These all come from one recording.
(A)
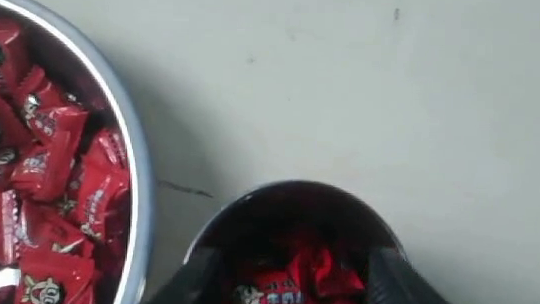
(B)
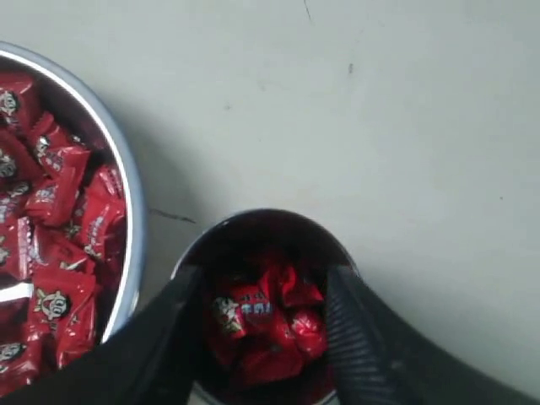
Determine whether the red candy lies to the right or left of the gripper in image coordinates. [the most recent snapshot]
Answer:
Left
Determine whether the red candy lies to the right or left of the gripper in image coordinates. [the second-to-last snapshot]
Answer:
Left
